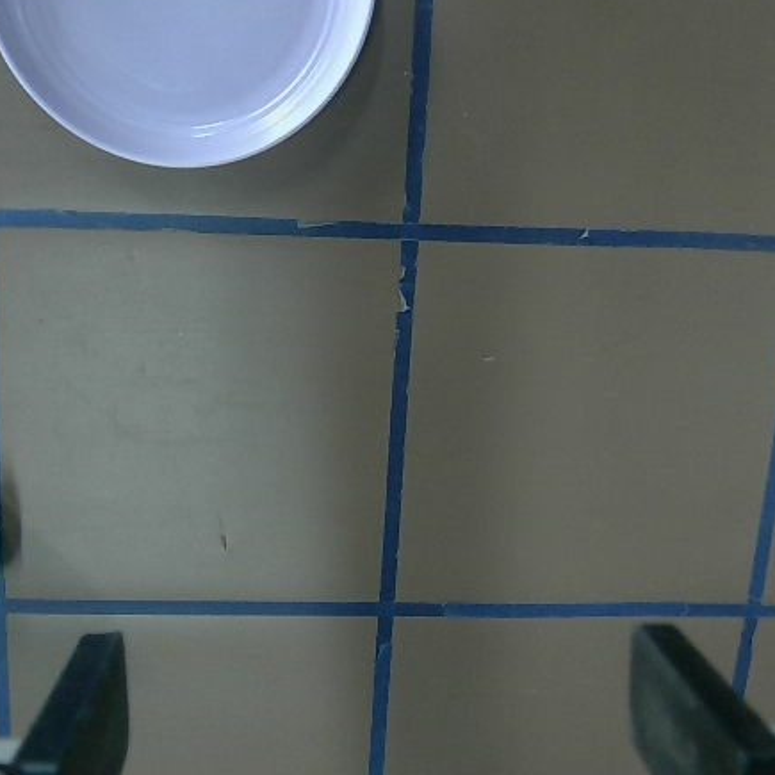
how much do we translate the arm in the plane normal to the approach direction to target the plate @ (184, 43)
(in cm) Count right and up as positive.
(-8.2, +18.9)
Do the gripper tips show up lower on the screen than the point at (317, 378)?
yes
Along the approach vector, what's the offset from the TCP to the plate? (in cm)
30.5
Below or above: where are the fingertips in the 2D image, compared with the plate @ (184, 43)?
below
